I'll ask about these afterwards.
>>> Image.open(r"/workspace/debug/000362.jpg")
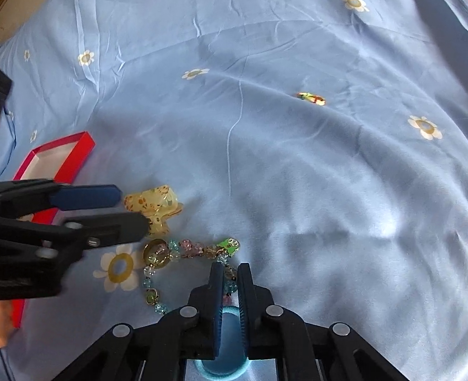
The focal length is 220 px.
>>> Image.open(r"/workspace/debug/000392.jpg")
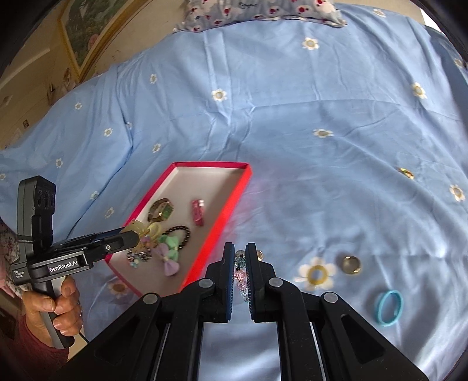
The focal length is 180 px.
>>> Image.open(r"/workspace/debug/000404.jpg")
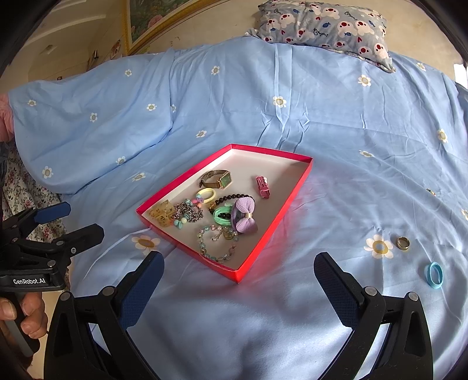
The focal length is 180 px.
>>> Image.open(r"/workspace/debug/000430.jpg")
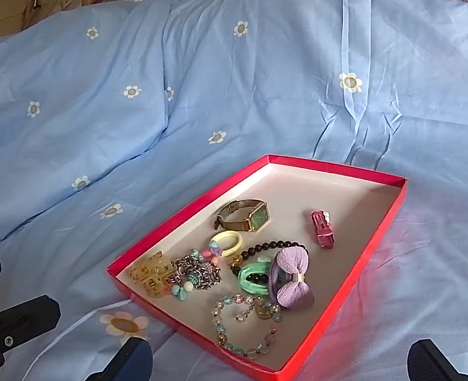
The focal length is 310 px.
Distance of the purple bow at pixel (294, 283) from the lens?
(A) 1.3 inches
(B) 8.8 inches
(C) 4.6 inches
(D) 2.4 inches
(B) 8.8 inches
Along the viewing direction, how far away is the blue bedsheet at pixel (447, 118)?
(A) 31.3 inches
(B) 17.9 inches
(B) 17.9 inches
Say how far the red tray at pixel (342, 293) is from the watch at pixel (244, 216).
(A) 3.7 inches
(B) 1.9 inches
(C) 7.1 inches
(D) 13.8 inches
(C) 7.1 inches
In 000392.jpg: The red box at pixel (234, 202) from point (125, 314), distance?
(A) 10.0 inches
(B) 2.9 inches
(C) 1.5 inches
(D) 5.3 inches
(A) 10.0 inches
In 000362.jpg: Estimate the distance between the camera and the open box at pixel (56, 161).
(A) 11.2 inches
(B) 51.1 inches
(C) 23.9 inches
(A) 11.2 inches
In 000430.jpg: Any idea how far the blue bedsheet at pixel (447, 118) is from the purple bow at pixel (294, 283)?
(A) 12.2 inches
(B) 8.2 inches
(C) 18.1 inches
(C) 18.1 inches
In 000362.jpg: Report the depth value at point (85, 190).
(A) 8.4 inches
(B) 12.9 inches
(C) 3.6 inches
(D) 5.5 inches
(D) 5.5 inches
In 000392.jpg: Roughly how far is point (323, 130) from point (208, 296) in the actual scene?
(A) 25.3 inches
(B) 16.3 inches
(B) 16.3 inches
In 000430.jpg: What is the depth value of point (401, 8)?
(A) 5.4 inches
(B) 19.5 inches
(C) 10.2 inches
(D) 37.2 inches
(B) 19.5 inches
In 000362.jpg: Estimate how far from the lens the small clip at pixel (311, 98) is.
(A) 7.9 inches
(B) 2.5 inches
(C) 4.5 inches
(A) 7.9 inches
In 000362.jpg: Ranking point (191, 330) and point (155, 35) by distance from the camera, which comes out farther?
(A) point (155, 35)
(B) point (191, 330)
(A) point (155, 35)
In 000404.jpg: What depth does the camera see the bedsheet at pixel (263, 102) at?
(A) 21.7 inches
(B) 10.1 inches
(A) 21.7 inches
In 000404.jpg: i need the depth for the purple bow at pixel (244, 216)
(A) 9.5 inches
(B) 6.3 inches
(A) 9.5 inches
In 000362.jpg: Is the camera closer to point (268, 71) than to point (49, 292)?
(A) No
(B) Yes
(A) No
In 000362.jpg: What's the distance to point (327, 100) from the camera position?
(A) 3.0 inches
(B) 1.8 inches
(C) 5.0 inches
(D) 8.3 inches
(D) 8.3 inches
